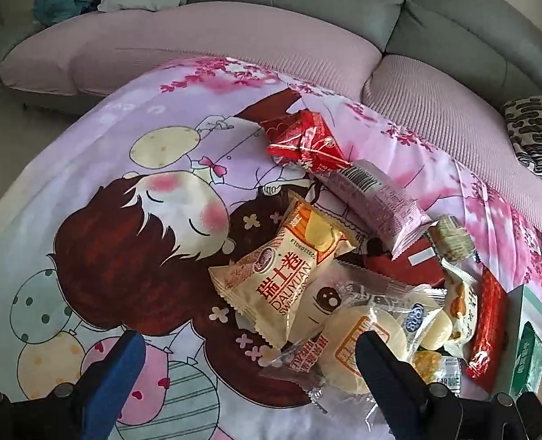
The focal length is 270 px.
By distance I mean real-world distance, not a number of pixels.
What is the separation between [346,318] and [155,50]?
625 millimetres

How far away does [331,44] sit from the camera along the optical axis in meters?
0.563

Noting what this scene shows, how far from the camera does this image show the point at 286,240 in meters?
0.174

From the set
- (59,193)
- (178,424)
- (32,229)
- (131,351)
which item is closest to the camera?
(131,351)

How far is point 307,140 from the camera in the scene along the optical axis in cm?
21.3

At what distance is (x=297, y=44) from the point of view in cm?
51.3

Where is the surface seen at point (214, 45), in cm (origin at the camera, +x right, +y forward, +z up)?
(-10.7, 47.2, 36.6)

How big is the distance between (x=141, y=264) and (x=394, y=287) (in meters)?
0.174

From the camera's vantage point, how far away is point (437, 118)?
41.5 cm

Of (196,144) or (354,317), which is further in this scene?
(196,144)

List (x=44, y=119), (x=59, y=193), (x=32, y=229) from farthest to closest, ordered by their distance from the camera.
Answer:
1. (x=44, y=119)
2. (x=59, y=193)
3. (x=32, y=229)

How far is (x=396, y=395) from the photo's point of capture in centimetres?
6.8

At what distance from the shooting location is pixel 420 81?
532mm

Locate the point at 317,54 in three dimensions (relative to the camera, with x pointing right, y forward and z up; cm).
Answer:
(10.5, 49.7, 35.6)

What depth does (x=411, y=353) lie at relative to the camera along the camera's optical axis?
5.45 inches

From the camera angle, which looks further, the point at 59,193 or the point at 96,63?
the point at 96,63

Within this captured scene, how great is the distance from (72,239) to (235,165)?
0.155 meters

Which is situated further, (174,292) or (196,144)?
(196,144)

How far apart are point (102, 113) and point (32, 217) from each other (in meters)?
0.155

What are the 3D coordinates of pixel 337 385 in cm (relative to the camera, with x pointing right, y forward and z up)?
(4.1, 13.5, -9.5)

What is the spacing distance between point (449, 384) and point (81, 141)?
1.355ft

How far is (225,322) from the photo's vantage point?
0.171 meters

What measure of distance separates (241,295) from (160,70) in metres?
0.365
